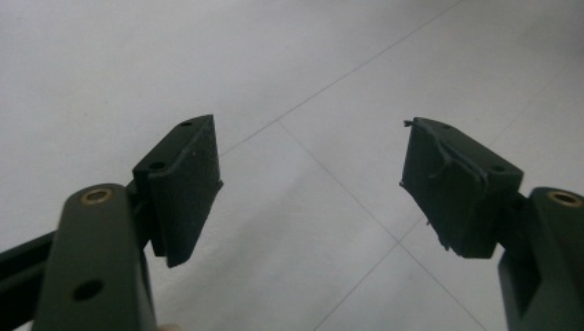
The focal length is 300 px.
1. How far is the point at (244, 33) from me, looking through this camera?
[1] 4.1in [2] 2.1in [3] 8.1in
3
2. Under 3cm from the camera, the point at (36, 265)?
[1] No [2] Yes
1
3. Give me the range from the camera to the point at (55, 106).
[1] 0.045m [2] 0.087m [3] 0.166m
3
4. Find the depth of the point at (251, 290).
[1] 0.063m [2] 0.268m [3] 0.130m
3
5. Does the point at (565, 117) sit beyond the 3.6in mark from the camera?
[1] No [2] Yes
2
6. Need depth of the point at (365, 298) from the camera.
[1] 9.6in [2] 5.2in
2
